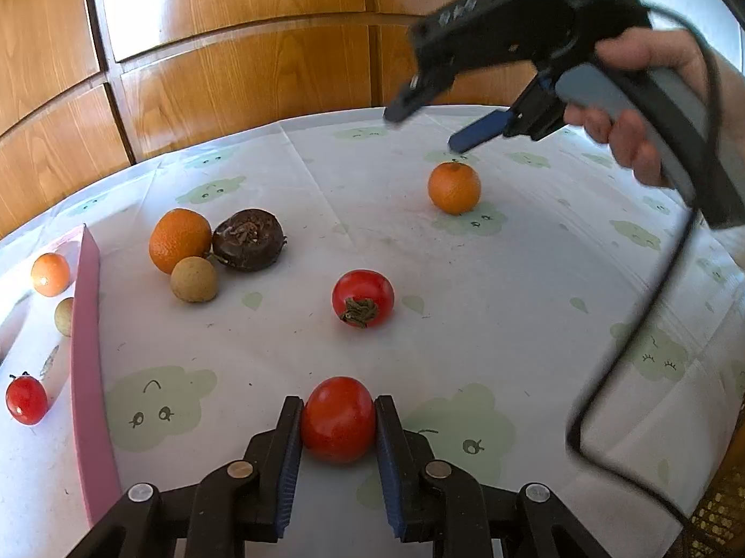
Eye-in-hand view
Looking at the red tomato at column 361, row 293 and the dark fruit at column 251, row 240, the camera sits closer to the red tomato.
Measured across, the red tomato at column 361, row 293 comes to 2.7 cm.
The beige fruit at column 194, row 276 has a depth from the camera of 16.2 cm.
